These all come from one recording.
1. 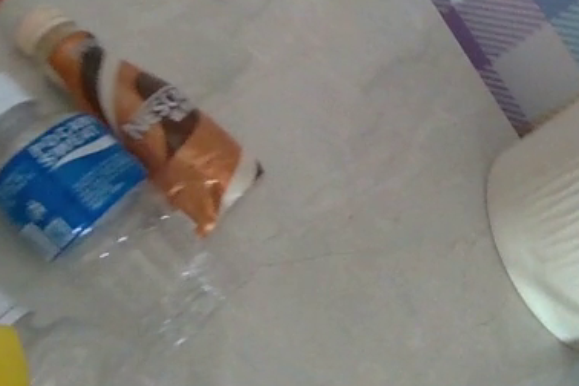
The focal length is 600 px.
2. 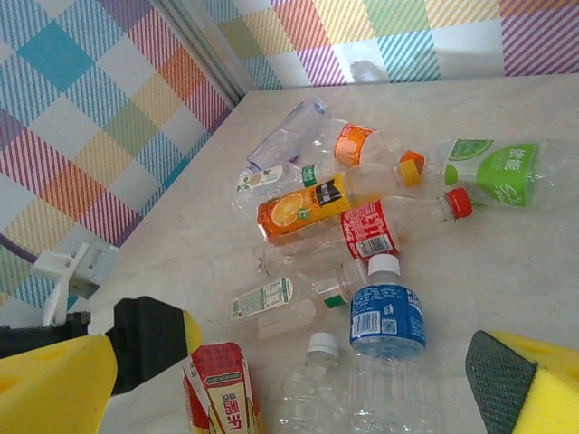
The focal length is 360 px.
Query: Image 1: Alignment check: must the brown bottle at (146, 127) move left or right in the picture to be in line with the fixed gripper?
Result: right
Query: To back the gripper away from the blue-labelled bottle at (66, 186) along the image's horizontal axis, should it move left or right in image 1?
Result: right
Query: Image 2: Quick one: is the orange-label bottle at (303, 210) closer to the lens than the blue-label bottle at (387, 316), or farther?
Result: farther
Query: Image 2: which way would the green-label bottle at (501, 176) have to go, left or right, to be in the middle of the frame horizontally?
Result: left
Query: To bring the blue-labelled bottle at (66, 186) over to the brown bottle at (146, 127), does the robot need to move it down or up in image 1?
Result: up
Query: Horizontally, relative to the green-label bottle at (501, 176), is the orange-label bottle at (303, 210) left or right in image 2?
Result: left
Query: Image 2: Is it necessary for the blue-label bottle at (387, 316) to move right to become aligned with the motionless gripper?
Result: no
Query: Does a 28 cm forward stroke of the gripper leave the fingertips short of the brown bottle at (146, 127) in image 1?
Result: no
